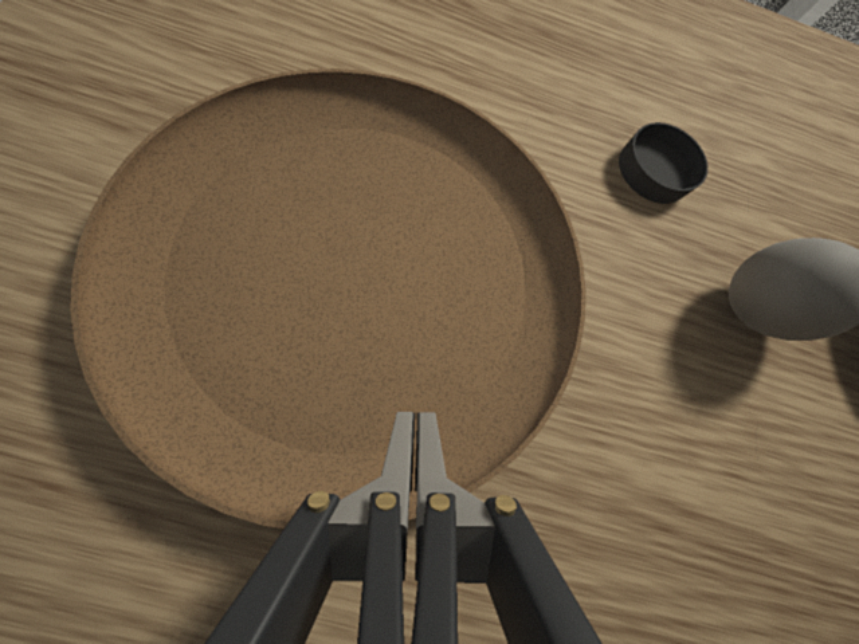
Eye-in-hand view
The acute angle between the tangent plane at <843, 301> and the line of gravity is 52°.
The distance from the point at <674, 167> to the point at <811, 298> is 12.1 cm.
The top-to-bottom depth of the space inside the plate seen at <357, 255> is 1.5 cm.
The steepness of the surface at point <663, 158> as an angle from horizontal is 0°.
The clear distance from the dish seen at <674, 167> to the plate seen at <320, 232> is 7.1 cm.
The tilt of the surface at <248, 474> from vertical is 68°.
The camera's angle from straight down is 18°.
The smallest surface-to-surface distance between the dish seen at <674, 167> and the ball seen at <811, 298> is 5.3 cm.
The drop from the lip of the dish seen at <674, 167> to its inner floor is 1.2 cm.
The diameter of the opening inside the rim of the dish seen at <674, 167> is 5.2 cm.
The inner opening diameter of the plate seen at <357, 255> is 23.4 cm.
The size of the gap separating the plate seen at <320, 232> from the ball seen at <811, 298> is 9.4 cm.
